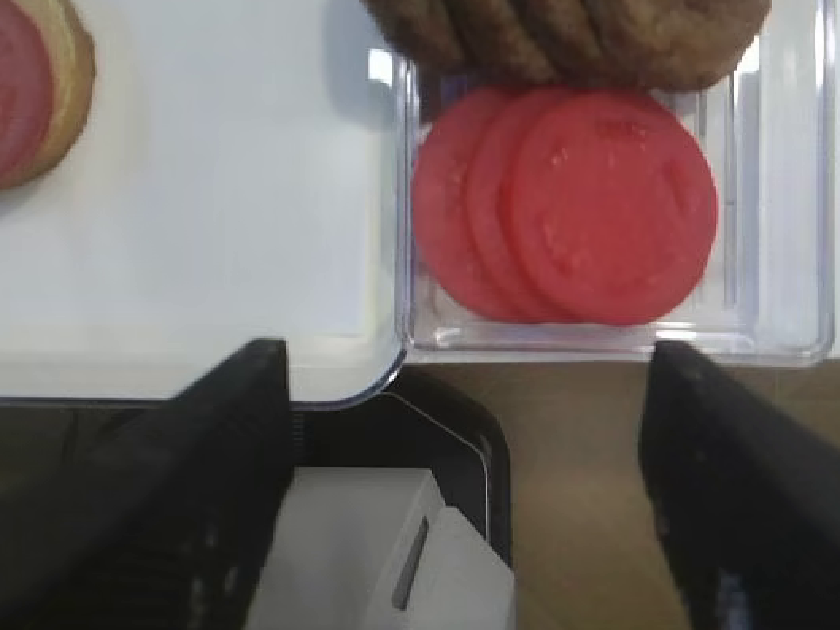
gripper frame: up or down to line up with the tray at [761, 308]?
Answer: down
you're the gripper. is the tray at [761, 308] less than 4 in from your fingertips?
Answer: no
